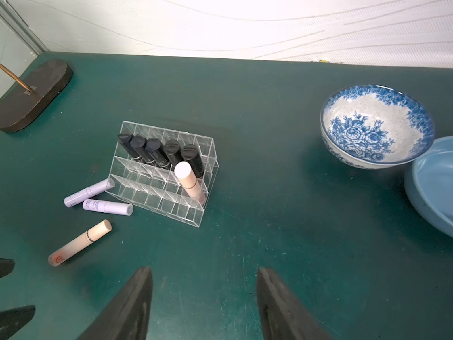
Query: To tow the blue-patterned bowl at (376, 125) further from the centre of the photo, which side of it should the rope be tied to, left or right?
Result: right
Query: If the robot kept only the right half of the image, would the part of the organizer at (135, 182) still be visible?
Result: no
